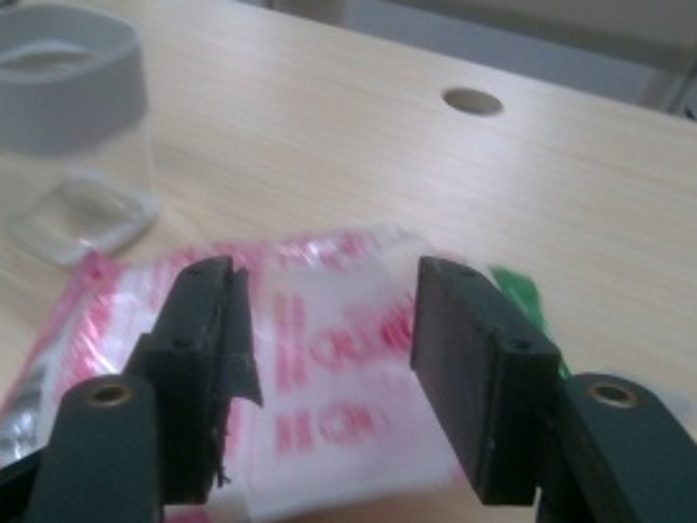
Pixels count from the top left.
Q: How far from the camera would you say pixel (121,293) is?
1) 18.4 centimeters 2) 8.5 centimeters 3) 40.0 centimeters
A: 1
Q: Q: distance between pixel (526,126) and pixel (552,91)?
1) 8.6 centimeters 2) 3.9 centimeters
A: 1
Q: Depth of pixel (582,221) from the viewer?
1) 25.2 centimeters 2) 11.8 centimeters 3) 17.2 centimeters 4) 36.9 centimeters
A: 4
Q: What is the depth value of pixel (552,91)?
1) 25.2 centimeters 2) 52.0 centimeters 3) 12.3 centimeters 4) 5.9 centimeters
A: 2
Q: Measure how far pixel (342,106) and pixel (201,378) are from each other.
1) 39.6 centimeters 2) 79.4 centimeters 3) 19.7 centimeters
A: 1
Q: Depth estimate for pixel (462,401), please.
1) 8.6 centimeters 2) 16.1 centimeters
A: 1
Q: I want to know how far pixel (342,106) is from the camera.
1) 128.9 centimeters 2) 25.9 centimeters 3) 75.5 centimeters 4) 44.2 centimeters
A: 4
